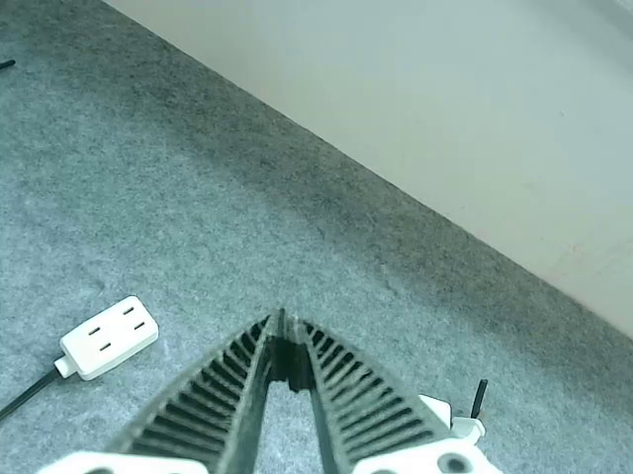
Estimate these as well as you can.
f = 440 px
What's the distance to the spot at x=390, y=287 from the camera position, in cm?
Roughly 39.2 cm.
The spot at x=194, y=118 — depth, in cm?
I'd say 39.9 cm.
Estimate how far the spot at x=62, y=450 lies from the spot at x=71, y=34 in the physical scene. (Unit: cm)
Roughly 34.0 cm in a straight line.
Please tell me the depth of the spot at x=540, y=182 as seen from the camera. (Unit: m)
Looks like 0.406 m.
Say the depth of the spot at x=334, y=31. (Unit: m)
Estimated at 0.375 m.
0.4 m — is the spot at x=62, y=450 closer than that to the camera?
Yep.
